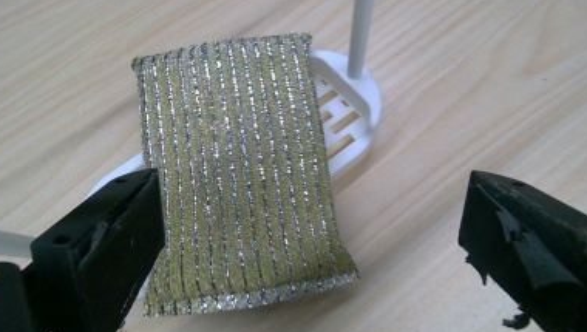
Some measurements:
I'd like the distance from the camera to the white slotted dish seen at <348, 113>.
18.2 cm
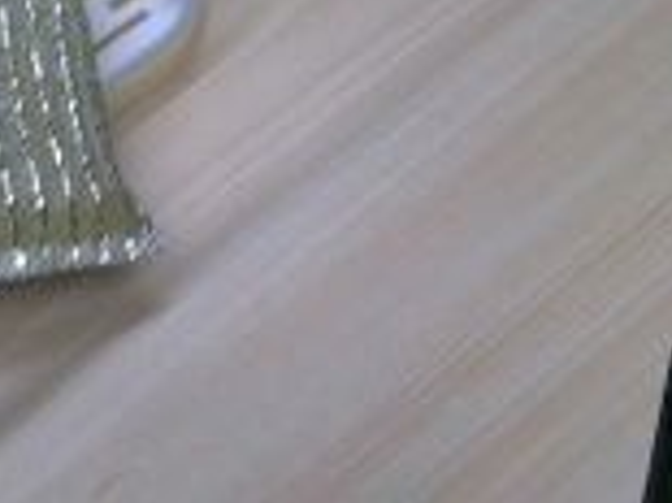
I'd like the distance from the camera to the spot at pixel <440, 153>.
24.4 cm
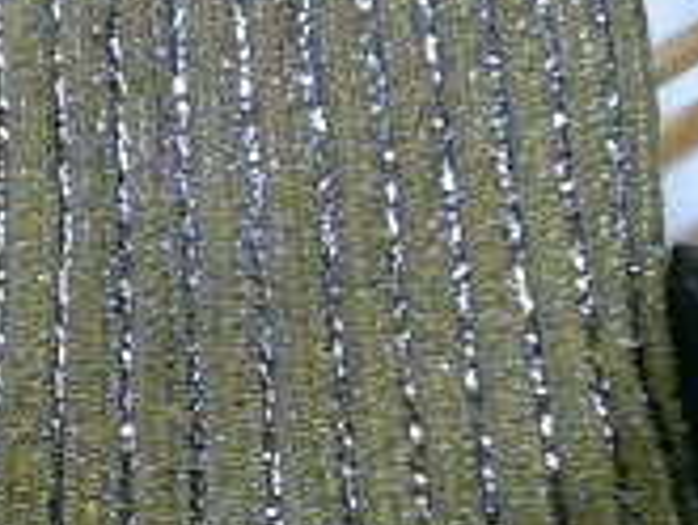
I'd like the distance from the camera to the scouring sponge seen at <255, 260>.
8.1 cm
